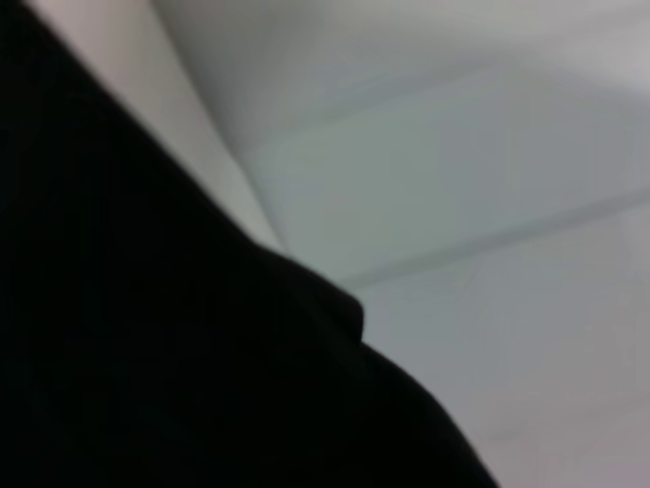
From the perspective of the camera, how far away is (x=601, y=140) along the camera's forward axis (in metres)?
0.910

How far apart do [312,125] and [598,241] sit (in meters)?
0.487

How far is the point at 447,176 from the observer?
959 mm

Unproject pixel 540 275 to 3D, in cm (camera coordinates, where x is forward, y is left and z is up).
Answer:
(101.1, -36.2, -4.5)

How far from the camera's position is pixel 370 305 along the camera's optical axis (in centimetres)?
105.8

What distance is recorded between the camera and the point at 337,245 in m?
1.043

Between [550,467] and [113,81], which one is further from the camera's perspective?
[550,467]

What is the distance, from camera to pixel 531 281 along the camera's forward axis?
3.323 feet

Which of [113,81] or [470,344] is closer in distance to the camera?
[113,81]

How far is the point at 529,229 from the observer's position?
3.237 feet

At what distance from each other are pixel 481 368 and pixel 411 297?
0.539 feet

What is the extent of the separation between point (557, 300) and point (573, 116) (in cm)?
28.6

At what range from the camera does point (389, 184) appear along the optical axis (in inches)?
38.34

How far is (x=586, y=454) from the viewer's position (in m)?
0.846

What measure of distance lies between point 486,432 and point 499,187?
0.366m

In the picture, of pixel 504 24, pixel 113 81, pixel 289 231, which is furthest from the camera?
pixel 289 231

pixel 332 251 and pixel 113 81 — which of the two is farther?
pixel 332 251

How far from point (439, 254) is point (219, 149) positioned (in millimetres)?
396

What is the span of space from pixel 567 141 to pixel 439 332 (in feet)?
1.147

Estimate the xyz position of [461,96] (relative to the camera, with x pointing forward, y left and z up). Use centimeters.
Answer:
(88.6, -20.4, 21.6)

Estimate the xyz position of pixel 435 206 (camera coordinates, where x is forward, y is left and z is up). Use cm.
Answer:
(98.6, -18.6, 6.4)

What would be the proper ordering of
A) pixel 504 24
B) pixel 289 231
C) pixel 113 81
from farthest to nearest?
pixel 289 231 → pixel 504 24 → pixel 113 81

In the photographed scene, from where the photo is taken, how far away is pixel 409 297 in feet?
3.424
